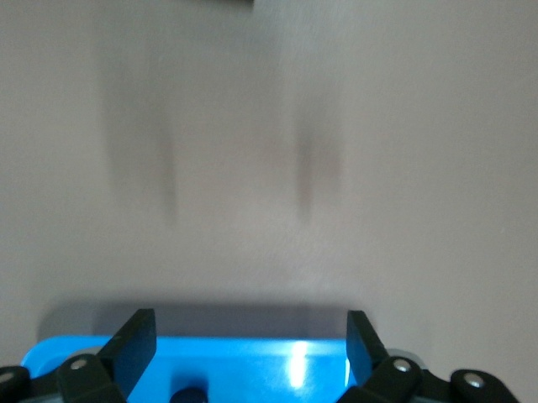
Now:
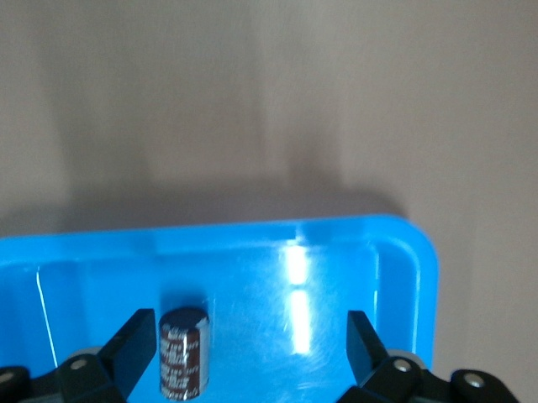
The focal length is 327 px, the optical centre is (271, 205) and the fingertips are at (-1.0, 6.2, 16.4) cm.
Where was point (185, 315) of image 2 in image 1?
[190, 395]
